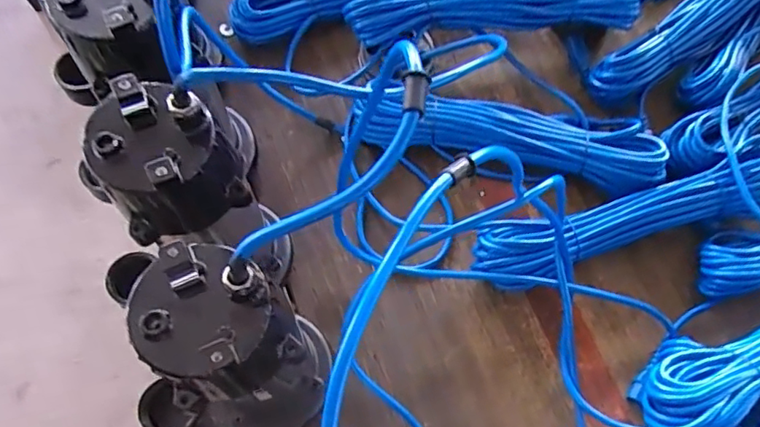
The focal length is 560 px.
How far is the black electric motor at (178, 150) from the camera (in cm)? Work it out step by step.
Edges: (82, 158), (256, 158)
True size ≈ 12.1 cm
Size in the image = 256 - 82 = 174 px
Distance from the camera = focal length · true size / size in the image = 560 · 12.1 / 174 = 38.9 cm
